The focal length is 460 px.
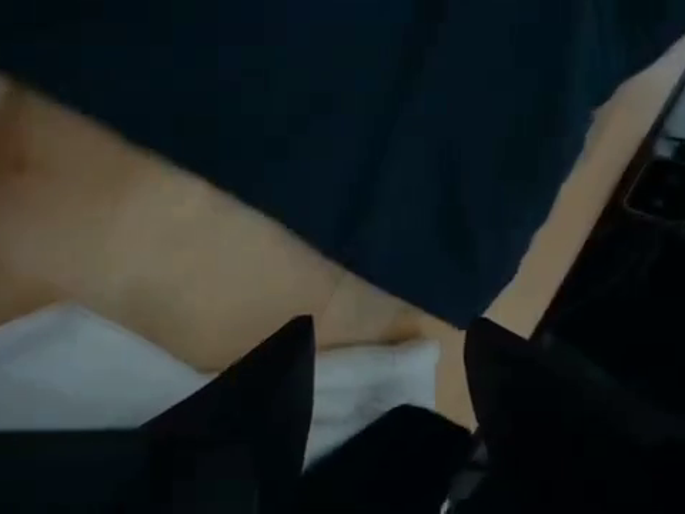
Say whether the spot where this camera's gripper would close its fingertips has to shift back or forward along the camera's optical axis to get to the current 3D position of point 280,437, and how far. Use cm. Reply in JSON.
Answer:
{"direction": "back", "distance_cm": 3.5}

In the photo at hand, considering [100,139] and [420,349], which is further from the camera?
[420,349]

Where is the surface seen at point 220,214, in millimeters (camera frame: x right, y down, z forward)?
(-44, -15, 171)

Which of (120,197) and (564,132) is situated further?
(564,132)

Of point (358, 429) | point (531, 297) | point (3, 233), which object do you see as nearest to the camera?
point (3, 233)

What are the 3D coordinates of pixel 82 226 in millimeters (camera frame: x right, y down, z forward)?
(-81, -10, 146)

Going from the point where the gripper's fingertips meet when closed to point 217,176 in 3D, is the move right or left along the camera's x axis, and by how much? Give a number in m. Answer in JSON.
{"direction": "left", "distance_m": 0.058}

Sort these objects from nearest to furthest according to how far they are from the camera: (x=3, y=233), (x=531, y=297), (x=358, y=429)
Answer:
(x=3, y=233) → (x=358, y=429) → (x=531, y=297)

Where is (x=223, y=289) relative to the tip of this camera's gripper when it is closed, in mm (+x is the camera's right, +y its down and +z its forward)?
(-60, -8, 73)

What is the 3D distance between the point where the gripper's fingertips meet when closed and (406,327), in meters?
0.146

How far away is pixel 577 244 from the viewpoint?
32.9cm

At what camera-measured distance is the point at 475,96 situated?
219 millimetres

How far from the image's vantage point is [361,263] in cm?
21.5

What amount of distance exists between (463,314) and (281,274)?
12.5 cm

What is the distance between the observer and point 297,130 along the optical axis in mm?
176

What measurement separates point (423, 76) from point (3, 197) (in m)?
0.158

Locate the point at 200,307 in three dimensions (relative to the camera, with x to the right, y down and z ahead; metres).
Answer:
(-0.054, 0.019, 0.179)

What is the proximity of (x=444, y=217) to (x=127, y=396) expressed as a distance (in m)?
0.160

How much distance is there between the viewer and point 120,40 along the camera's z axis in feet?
0.445

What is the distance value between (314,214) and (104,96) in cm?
8.5

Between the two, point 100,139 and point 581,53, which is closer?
point 100,139

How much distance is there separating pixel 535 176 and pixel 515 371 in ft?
0.685

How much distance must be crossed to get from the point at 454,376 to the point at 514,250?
89 millimetres

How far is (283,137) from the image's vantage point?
0.570 ft

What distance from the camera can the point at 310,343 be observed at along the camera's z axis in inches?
3.67

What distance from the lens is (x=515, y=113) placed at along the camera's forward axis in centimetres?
23.7

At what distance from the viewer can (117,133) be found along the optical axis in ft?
0.470
